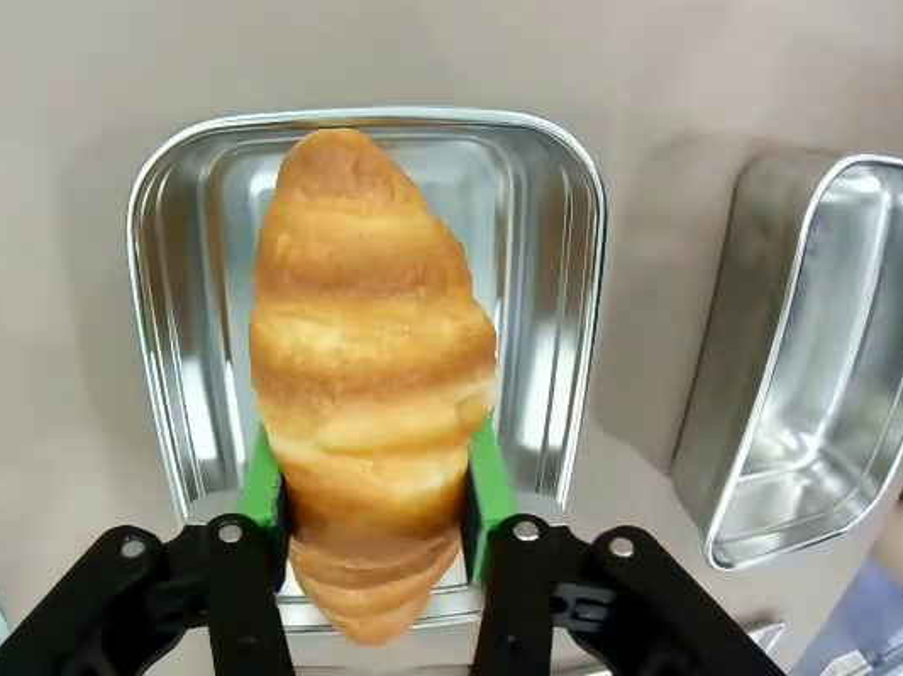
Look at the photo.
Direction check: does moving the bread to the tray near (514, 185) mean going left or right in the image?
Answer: right
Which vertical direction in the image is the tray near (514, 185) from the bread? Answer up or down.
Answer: up
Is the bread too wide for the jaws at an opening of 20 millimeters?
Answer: yes
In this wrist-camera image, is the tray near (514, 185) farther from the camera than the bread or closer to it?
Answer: farther
